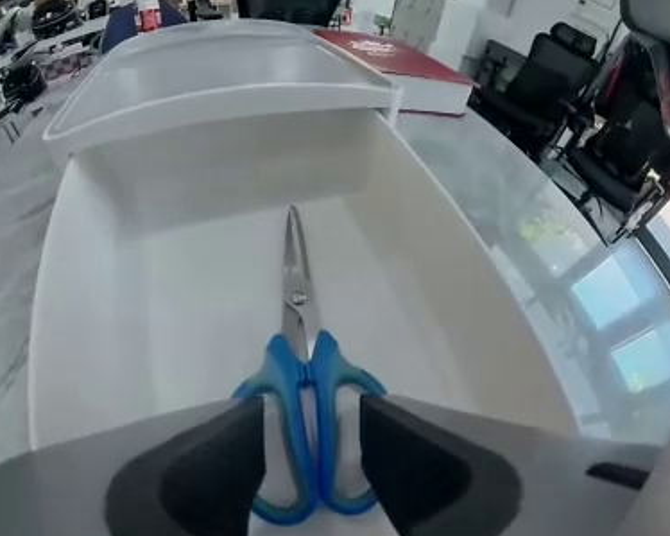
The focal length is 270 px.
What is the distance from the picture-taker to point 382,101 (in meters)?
0.14

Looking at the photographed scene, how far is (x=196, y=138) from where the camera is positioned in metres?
0.12

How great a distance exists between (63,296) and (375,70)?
0.21m

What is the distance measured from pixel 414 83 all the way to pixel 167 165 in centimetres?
31.1

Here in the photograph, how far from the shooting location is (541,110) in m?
1.50

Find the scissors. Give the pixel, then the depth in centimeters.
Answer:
(305,388), 10.8 centimeters

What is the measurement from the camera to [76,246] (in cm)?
8.6

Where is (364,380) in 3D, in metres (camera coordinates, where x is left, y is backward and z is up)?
(-0.013, -0.114, -0.049)

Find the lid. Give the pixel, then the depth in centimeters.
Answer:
(208,83), 12.6 centimeters

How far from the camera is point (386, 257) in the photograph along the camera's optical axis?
15.5 cm

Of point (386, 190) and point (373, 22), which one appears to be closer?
point (386, 190)

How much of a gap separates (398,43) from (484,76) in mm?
2731

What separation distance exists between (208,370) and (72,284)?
0.226ft

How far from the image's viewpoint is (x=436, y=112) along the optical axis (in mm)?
343

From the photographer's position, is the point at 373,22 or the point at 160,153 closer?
the point at 160,153

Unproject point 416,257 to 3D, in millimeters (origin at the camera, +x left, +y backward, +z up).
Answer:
(-43, -140, 6)

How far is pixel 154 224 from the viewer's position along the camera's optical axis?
143 millimetres

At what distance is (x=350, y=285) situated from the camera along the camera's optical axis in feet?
0.48

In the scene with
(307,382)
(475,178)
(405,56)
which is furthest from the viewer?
(405,56)

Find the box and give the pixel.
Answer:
[103,332]
